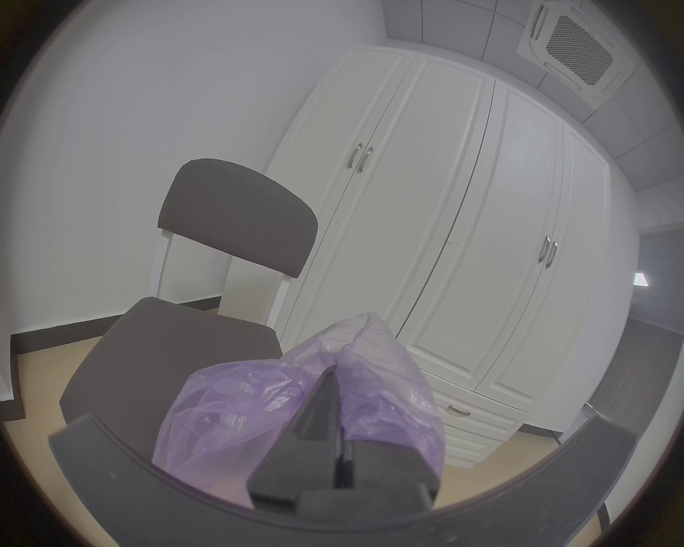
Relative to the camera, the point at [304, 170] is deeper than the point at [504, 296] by 172 millimeters.
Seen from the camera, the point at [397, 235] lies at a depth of 605 millimeters.
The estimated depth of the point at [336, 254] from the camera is 666 millimeters.
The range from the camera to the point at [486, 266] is 529 millimeters.
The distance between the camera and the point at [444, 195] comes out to 553 millimeters.
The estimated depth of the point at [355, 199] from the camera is 637 millimeters.
